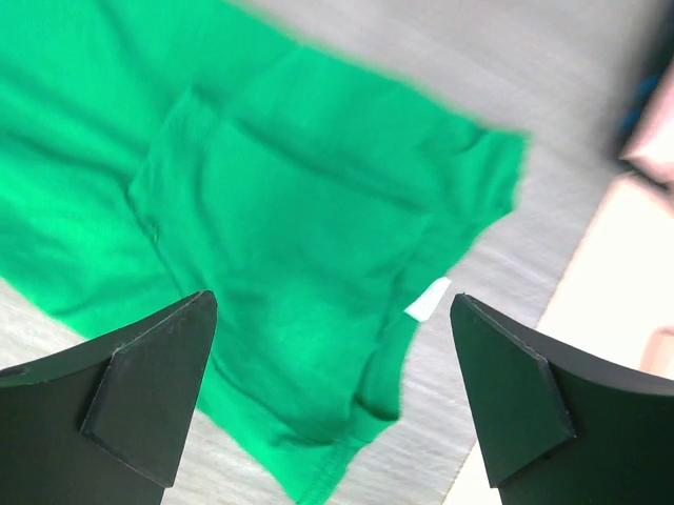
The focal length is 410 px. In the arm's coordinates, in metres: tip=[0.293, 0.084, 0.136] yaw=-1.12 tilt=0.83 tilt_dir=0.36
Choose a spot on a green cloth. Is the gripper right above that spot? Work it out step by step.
Green cloth: pixel (187, 152)
Going straight down, the gripper lands at: (315, 272)
Offset right in the picture ≈ -0.077 m
Offset up in the picture ≈ 0.071 m
Picture right, in the arm's axes = (cos(yaw), sin(yaw)) = (cos(-1.12), sin(-1.12)) = (0.436, -0.900)
Picture up, in the arm's axes = (-sin(yaw), cos(yaw)) = (0.900, 0.436)
Move = offset right * picture right + offset up * picture up = -0.077 * (0.436, -0.900) + 0.071 * (0.900, 0.436) = (0.030, 0.100) m
Target = tip + move = (0.293, 0.084) + (0.030, 0.100) = (0.323, 0.184) m
Length of the move = sqrt(0.030^2 + 0.100^2) = 0.104 m
Lined up (within 0.02 m)? 0.104 >= 0.02, so no
